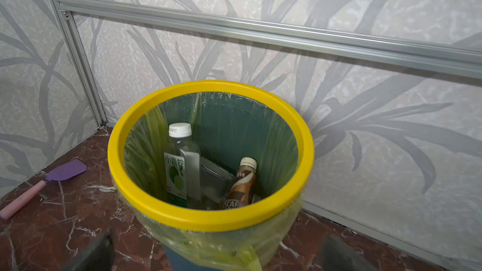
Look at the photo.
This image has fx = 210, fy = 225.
* **required lateral move for the shorter bottle at column 241, row 185:** Right.
* **Euclidean distance to the tall bottle at column 180, row 162 from fingertips:** 28.2 cm.
* **jaw tips to the shorter bottle at column 241, row 185 forward along the tool axis:** 23.7 cm.
